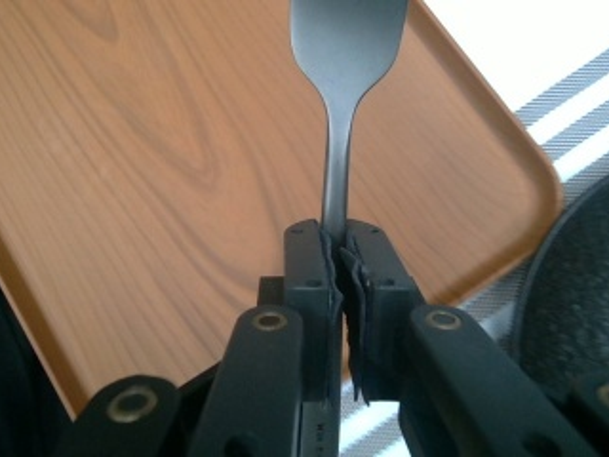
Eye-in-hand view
Camera-to-fork at (x=339, y=86) range? Answer in a sentence. It's roughly 9.8cm from the lens.
In this picture, how far from the camera is the tray at (x=128, y=143)? Tell me briefly. Estimated at 23.0cm.
The spot at pixel (x=278, y=69) — depth? Tell me briefly. 23.2cm or so.
What is the Euclidean distance between the spot at pixel (x=153, y=311) and the fork at (x=339, y=86)? Answer in a sentence. The distance is about 16.8cm.
Between the tray at (x=128, y=143) and the spot at pixel (x=39, y=128), how far is it? Tell me briefly. Around 5.5cm, point to point.
Find the depth of the spot at pixel (x=391, y=162). Answer in a sentence. It's about 22.3cm away.
Is the spot at pixel (x=402, y=376) or is the spot at pixel (x=37, y=120) the farther one from the camera? Answer in a sentence. It would be the spot at pixel (x=37, y=120).
